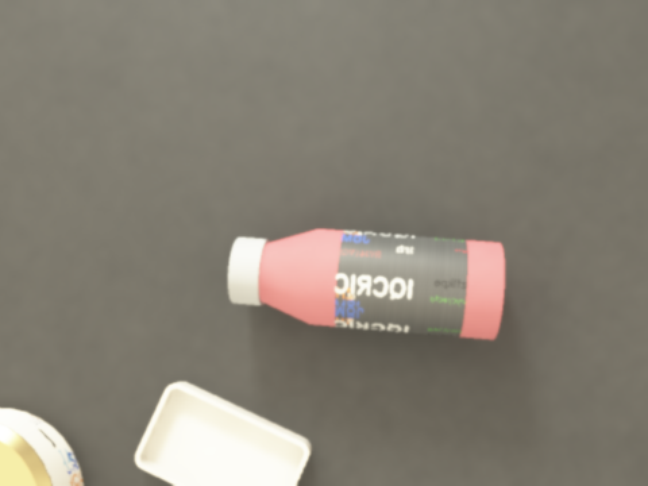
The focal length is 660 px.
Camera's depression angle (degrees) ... 81°
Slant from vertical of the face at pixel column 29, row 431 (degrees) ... 0°
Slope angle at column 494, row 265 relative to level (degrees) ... 28°
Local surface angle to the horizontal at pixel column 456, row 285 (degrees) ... 0°
